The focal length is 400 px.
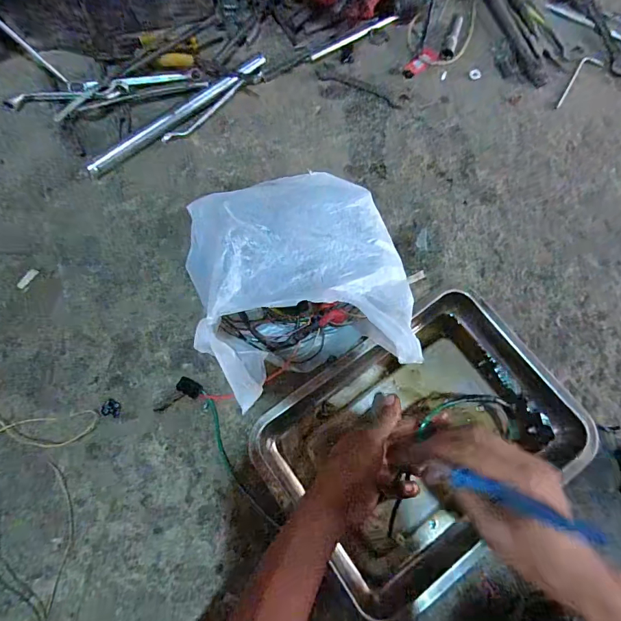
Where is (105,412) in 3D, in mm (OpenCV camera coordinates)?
(-278, 139, 540)

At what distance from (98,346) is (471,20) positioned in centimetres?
79.7

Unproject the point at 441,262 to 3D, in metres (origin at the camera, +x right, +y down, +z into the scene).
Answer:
(0.190, -0.069, 0.580)

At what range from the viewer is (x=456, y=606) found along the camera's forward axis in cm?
45.3

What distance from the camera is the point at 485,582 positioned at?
1.509ft

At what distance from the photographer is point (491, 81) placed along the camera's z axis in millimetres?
649

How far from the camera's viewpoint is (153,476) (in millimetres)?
513

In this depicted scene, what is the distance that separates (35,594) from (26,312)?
1.203 feet

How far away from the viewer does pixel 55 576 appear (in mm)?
484

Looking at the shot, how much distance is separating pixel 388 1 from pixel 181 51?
35.0 centimetres

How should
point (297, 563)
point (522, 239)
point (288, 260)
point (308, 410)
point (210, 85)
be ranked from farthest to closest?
point (210, 85)
point (522, 239)
point (308, 410)
point (288, 260)
point (297, 563)

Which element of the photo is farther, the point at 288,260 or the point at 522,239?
the point at 522,239

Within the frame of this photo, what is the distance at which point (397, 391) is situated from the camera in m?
0.534

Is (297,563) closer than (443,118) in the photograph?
Yes

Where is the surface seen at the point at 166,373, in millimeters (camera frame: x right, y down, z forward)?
(-200, 88, 554)

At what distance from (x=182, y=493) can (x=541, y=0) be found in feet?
3.148

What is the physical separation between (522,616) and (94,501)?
1.719 feet

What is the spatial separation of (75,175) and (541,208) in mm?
723

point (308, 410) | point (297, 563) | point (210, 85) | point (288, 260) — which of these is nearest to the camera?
point (297, 563)

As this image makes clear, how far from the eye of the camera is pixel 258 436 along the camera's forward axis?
18.53 inches

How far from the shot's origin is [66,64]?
672mm

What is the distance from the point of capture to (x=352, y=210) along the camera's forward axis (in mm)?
515

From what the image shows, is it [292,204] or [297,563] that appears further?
[292,204]
